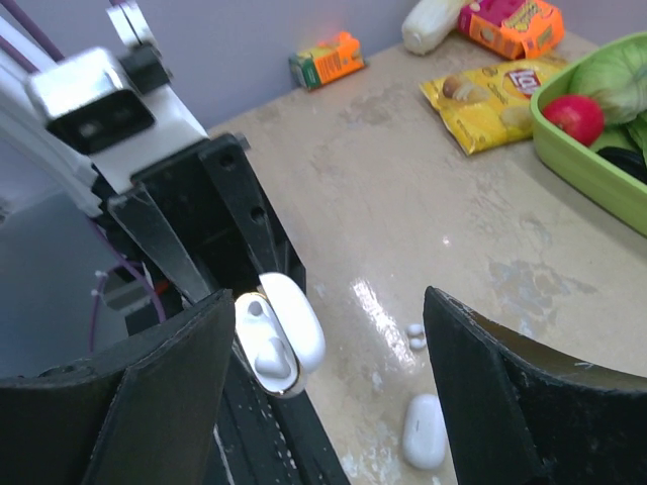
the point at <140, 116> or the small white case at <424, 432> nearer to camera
Measured from the camera, the closer of the point at <140, 116> and the small white case at <424, 432> is the point at <140, 116>.

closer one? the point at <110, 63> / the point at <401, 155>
Between the point at <110, 63> and the point at <401, 155>, the lens is nearest to the point at <110, 63>.

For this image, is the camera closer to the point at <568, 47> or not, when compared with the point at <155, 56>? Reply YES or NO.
NO

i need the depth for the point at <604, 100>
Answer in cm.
The estimated depth of the point at <604, 100> from the camera is 50.0 centimetres.

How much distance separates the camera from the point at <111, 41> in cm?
The image puts the point at <111, 41> at a depth of 59.4 centimetres.

